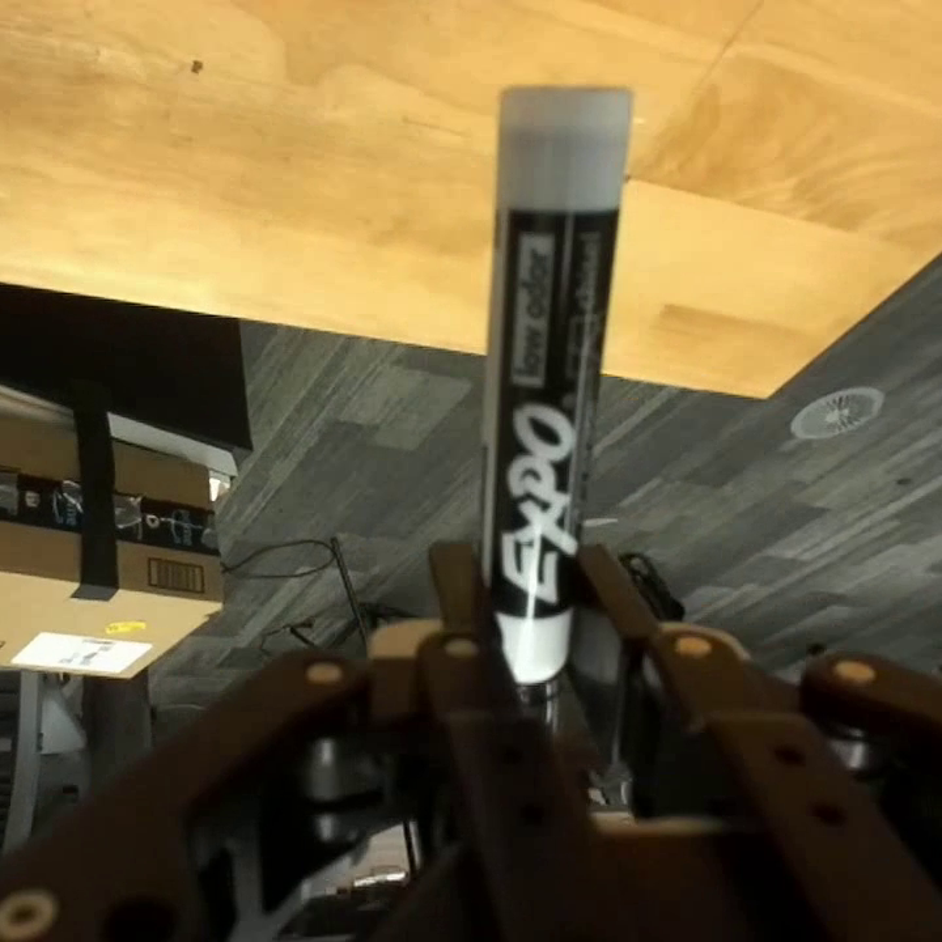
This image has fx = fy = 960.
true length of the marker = 3.6 in
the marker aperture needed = 0.6 in
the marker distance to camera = 5.0 in
